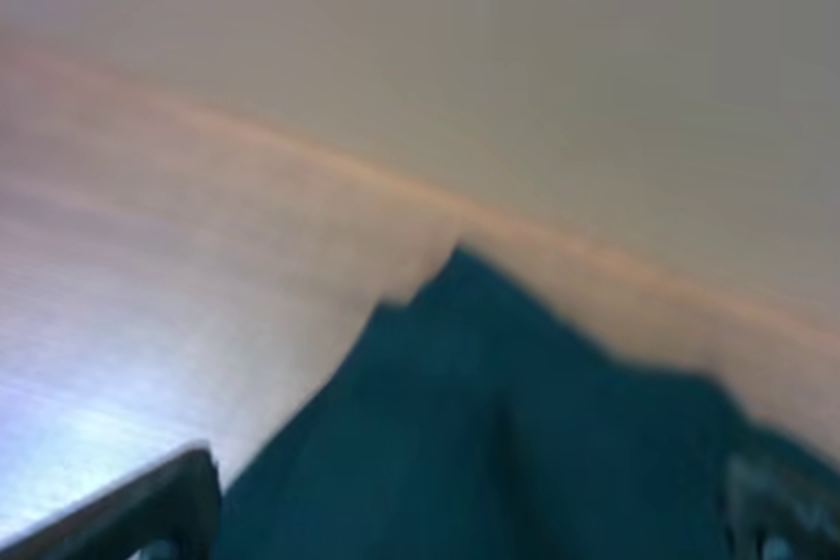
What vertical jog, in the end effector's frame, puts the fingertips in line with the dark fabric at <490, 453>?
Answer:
Down by 9.4 cm.
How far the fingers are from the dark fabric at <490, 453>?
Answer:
About 14.0 cm.
